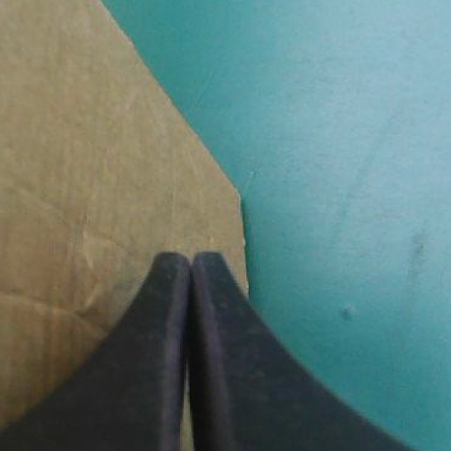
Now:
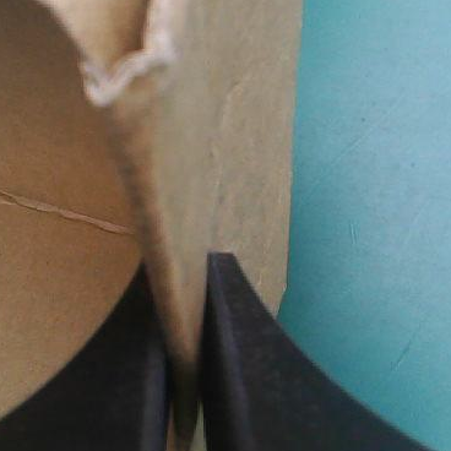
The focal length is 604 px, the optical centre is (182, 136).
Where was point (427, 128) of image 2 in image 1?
[239, 100]
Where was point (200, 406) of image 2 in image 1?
on the gripper
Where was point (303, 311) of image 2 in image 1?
hidden
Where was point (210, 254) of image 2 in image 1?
moved
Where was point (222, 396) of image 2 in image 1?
on the gripper
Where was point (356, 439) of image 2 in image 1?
on the gripper
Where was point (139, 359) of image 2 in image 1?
on the gripper
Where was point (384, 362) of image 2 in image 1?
hidden
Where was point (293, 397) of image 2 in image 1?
on the gripper
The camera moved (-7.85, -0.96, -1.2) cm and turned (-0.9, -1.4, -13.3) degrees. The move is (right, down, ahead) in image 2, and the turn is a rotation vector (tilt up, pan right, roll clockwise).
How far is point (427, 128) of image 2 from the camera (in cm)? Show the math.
In image 1: (239, 100)
Lens distortion: small
Without the rotation = (239, 100) rotated by (0.9, 1.4, 13.3) degrees = (262, 106)
Shift in x = 262 − 427 = -165 px
Pixels from centre = 262 − 182 = 80 px
Depth = (focal length × move right − pixels from centre × move ahead) / shift = (604 × (-7.85) − 80 × (-1.2)) / (-165) = (-4741.4 − (-96)) / (-165) = -4645.4 / (-165) = 28.2 cm
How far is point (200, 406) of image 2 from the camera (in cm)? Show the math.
In image 1: it moves with the camera, so can't triangulate
Estimated depth ≈ 10.7 cm
